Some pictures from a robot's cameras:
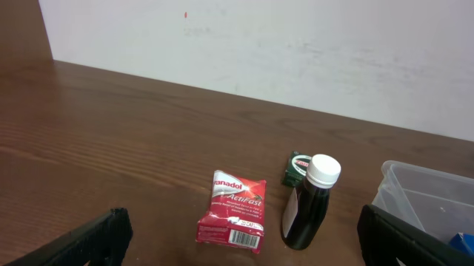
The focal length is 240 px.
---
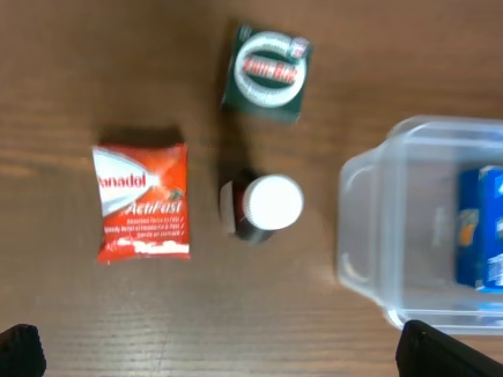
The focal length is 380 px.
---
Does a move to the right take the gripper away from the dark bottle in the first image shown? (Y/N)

N

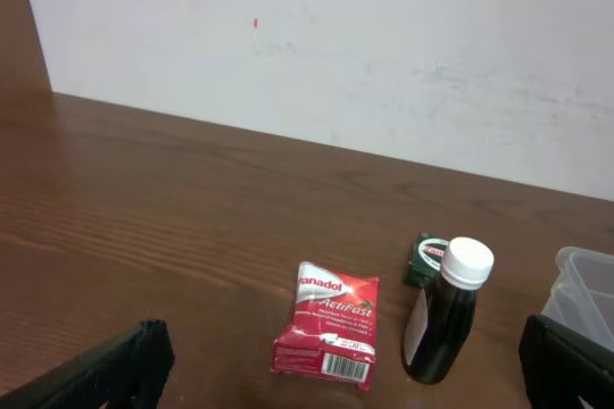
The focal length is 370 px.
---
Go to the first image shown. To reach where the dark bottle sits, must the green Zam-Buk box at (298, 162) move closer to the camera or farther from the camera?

closer

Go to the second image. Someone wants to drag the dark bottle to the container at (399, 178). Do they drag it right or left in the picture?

right

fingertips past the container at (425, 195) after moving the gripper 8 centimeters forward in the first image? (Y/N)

N

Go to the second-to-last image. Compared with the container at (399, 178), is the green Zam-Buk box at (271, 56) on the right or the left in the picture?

left

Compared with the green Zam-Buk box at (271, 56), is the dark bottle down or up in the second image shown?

down

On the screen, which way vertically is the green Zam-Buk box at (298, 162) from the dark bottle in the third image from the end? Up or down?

up

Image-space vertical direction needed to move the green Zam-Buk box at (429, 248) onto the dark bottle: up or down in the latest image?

down

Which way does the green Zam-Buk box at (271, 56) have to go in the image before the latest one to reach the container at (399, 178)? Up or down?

down

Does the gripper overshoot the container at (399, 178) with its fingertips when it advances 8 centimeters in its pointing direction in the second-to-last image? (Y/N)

N

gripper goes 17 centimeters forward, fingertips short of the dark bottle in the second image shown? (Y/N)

N

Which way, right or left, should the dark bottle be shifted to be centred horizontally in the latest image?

left

